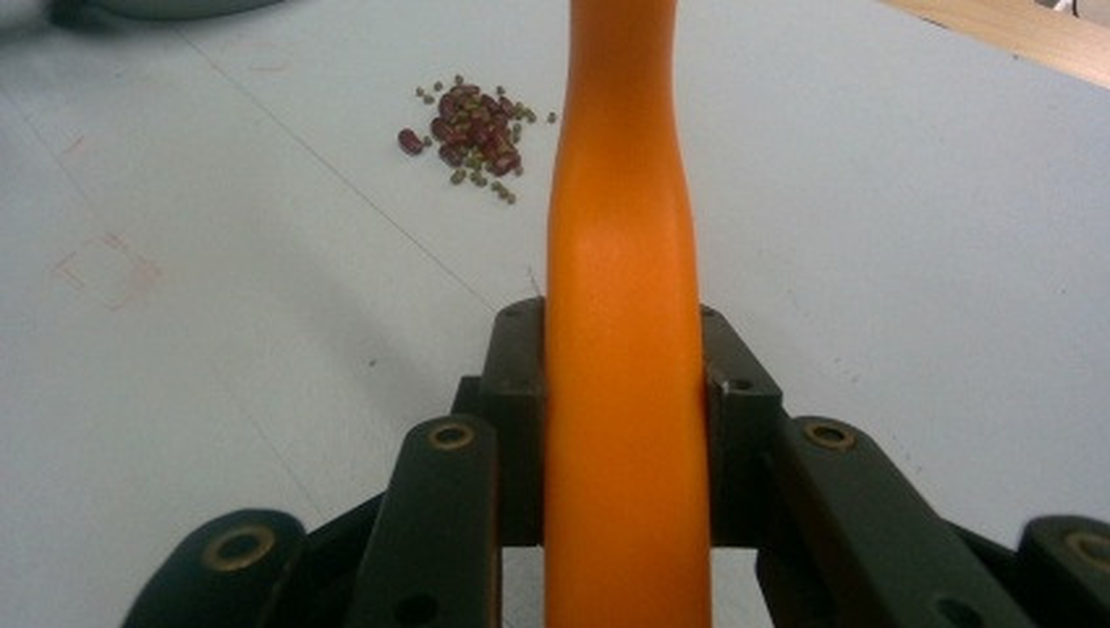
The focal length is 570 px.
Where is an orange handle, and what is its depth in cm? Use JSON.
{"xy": [626, 519], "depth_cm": 7.4}
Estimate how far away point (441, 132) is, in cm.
27.9
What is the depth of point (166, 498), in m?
0.190
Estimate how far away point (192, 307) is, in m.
0.230
